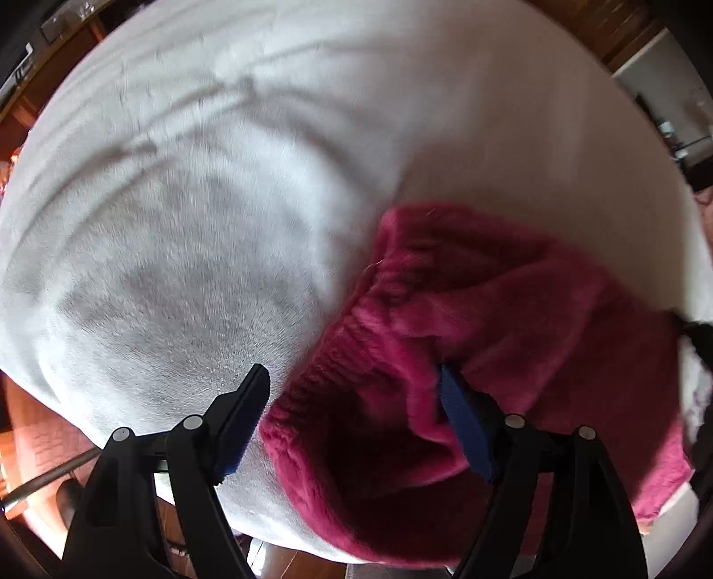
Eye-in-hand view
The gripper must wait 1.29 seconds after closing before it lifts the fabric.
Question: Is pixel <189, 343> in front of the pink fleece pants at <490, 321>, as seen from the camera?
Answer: No

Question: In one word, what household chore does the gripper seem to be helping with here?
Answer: Folding

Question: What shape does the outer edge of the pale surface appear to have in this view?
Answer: Its outer edge looks rounded and curved.

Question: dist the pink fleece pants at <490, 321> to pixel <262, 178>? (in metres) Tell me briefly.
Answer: The 3D distance between the pink fleece pants at <490, 321> and pixel <262, 178> comes to 0.170 m.

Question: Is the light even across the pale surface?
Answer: No, it is brighter in some areas and shadowed in others.

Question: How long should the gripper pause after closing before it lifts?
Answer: 1.29 seconds

